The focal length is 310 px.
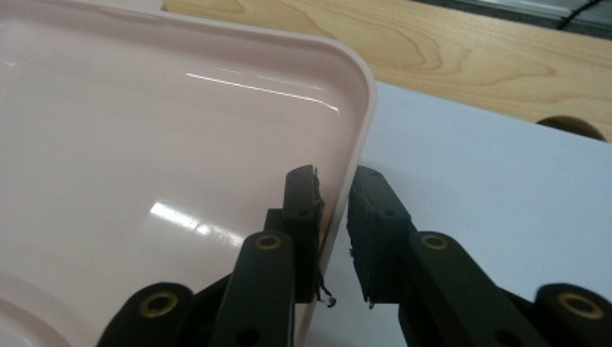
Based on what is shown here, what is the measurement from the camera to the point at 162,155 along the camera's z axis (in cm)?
16.7

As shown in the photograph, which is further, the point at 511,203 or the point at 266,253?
the point at 511,203

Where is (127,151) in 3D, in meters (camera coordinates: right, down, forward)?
(-0.097, -0.012, 0.171)

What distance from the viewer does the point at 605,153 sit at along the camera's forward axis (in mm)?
177

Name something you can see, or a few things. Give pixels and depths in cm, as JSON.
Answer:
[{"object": "wooden table", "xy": [468, 49], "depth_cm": 22.4}]

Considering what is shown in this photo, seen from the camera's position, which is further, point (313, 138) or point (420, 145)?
point (420, 145)

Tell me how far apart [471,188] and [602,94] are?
0.371 ft

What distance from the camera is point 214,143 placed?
0.164m

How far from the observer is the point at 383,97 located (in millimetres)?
207

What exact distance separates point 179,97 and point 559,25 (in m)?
1.084

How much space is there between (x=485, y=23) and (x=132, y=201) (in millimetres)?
262

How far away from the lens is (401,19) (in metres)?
0.238

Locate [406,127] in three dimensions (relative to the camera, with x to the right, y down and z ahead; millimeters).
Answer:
(64, -29, 200)

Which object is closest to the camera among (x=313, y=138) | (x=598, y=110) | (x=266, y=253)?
(x=266, y=253)

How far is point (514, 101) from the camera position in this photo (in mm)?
211

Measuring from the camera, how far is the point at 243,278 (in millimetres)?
61

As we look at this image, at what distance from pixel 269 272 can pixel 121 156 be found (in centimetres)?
14.5

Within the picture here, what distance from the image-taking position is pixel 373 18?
0.242m
